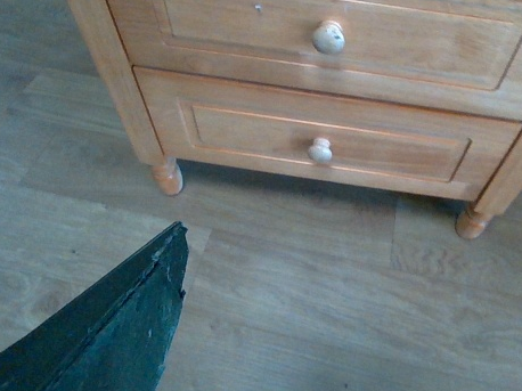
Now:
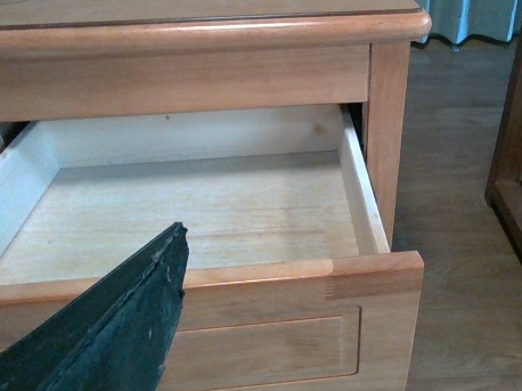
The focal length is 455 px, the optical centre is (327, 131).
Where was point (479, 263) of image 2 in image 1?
out of view
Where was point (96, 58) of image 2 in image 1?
out of view
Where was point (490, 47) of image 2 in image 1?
out of view
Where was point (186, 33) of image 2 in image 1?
out of view
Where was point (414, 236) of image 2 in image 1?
out of view
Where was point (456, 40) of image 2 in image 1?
out of view
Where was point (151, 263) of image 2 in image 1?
on the gripper
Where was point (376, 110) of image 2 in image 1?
out of view
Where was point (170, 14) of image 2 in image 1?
out of view
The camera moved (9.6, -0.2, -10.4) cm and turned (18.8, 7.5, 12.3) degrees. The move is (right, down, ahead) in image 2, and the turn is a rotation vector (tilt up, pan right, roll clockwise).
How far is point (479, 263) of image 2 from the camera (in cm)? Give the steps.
Match in image 1: out of view, so can't triangulate
Depth ≈ 78.9 cm
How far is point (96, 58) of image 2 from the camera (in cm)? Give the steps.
Match in image 1: out of view, so can't triangulate
Depth ≈ 39.3 cm
